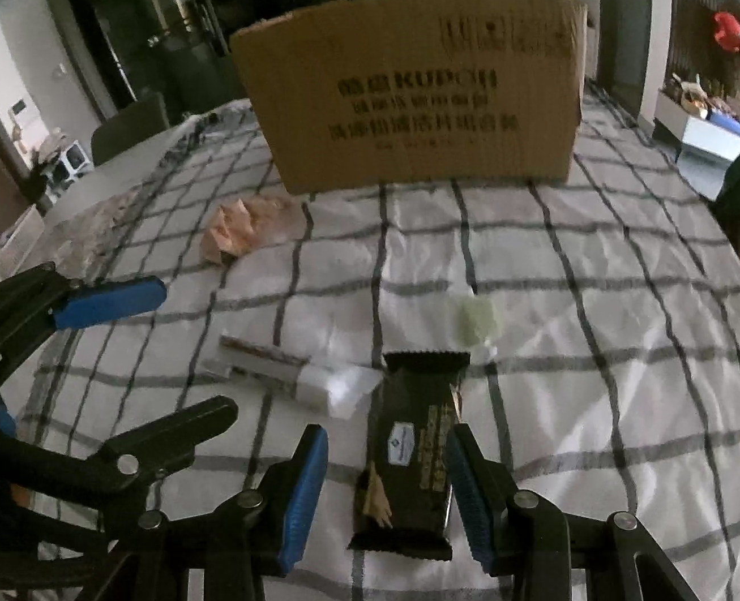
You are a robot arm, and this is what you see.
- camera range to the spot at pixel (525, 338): 16.3 cm
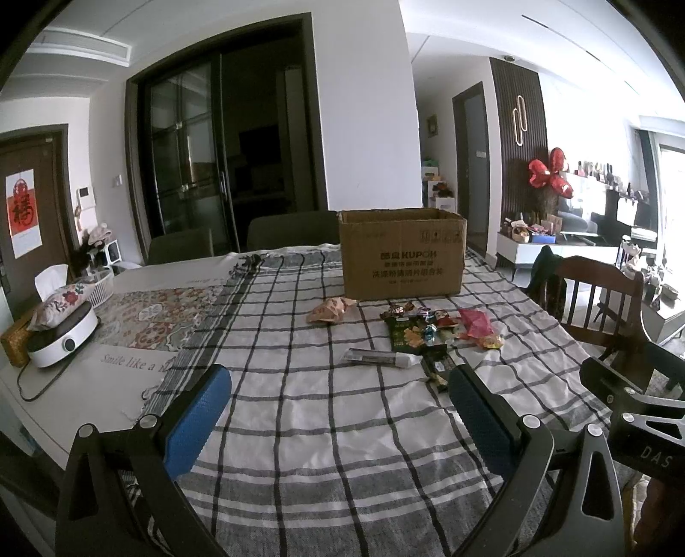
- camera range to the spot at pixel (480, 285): 51.2 cm
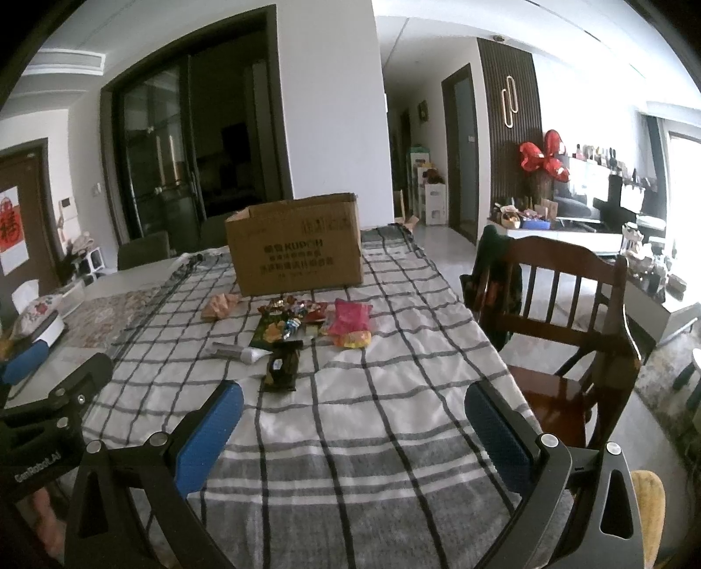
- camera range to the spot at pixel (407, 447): 20.2 cm
